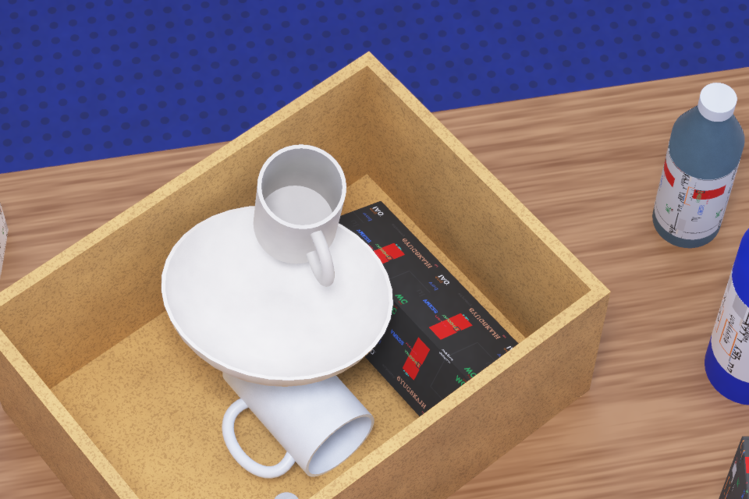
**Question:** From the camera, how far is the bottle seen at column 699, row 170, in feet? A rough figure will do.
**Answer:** It's about 6 ft away.

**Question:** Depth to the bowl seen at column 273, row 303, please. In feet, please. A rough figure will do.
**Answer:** Its depth is about 5 ft.

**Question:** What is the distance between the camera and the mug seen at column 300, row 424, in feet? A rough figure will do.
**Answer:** About 5 ft.

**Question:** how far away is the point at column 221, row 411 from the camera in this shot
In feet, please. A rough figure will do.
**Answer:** It's about 6 ft away.

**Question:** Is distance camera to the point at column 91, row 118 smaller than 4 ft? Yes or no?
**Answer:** no

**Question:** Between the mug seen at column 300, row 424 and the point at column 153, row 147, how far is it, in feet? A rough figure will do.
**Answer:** Approximately 4 ft.

